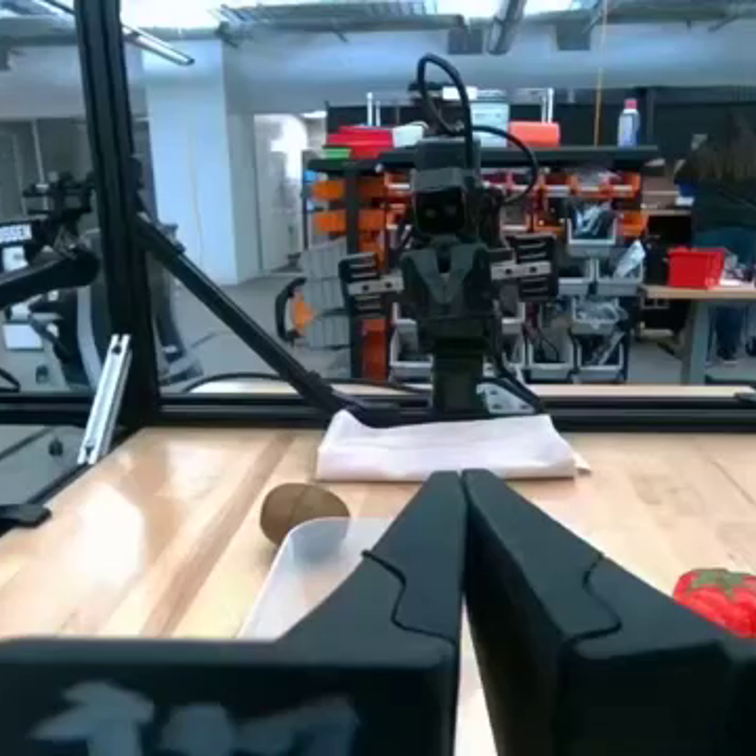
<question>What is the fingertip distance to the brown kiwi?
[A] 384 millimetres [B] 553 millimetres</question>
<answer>[A]</answer>
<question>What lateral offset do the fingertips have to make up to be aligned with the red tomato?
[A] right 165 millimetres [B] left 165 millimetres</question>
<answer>[A]</answer>
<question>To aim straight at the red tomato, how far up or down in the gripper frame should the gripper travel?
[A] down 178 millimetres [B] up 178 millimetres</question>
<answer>[A]</answer>
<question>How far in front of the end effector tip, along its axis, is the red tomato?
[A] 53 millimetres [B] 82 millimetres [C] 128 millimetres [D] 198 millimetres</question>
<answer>[D]</answer>
